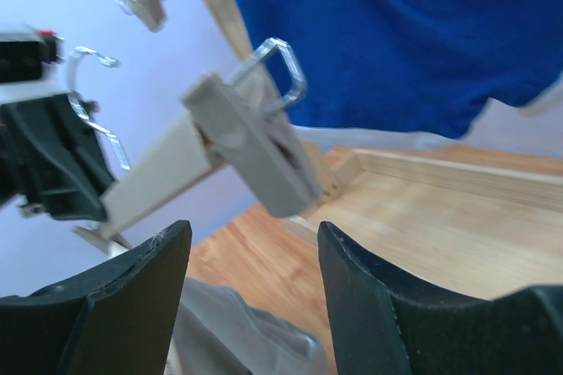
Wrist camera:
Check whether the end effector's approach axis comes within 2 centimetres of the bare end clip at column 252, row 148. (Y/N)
N
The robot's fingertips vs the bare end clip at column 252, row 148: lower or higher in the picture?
lower
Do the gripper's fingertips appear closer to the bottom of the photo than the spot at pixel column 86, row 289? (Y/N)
N
